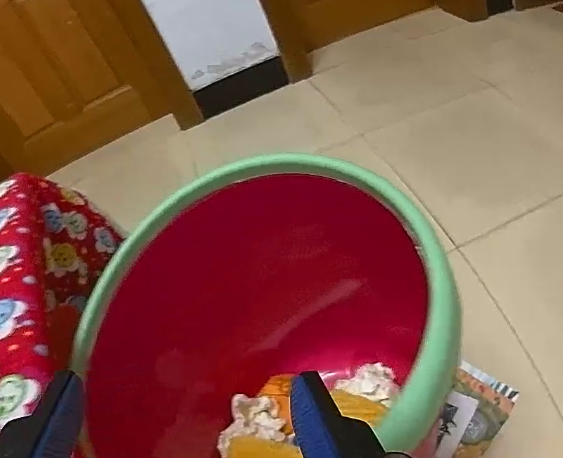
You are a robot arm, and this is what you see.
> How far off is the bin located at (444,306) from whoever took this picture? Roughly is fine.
Around 18 cm.
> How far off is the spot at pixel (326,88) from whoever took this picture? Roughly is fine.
Around 148 cm.
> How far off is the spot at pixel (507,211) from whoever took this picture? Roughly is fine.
Around 89 cm.
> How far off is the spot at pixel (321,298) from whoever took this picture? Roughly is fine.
Around 37 cm.
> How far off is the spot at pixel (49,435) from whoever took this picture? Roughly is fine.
Around 8 cm.
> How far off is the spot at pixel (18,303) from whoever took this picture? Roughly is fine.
Around 24 cm.
